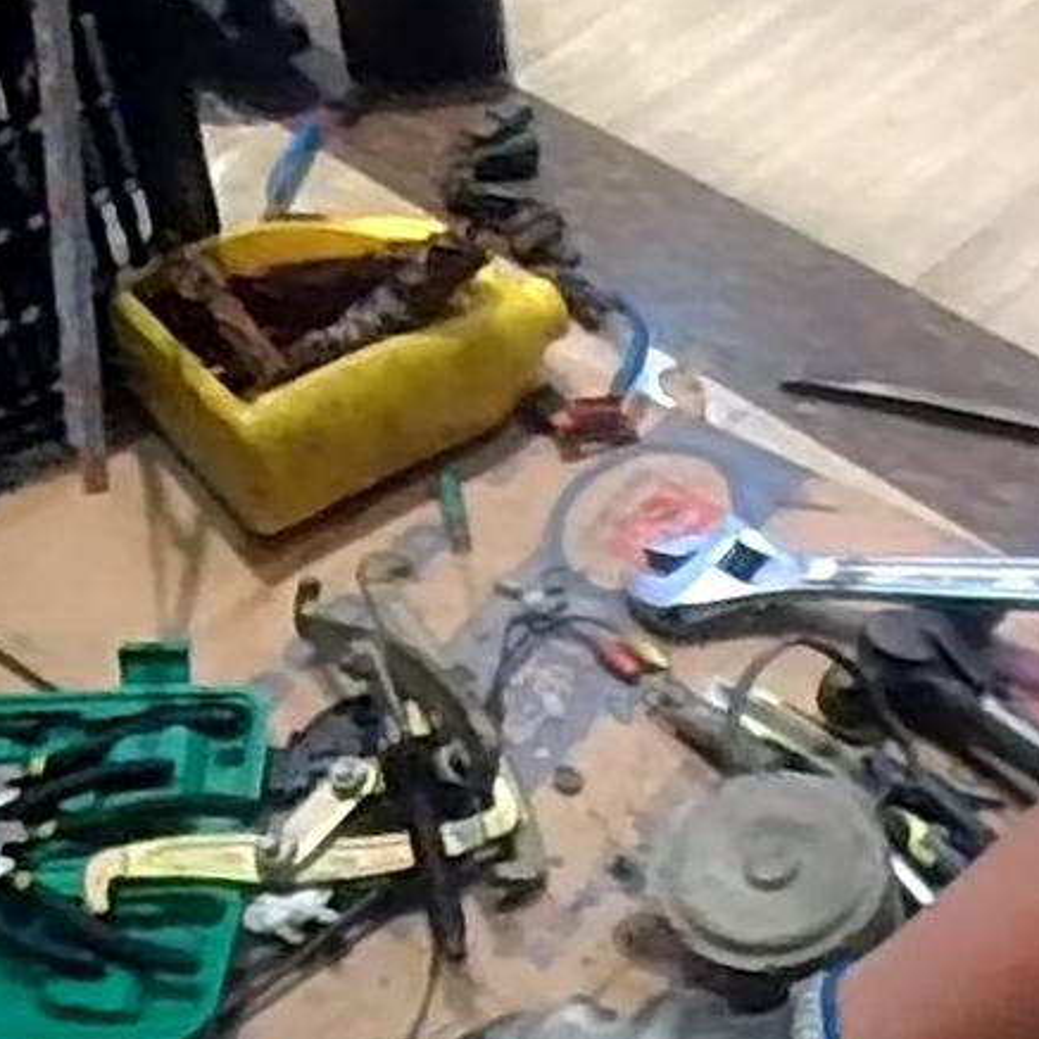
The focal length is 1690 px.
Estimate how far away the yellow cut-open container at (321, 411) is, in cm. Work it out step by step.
Edges: (183, 466), (551, 282)
True span ~ 23.6 cm
Span in pixels = sqrt((551 - 183)**2 + (466 - 282)**2) = 411 px
Distance = focal length * true span / span in pixels = 1690 * 23.6 / 411 = 97.0 cm
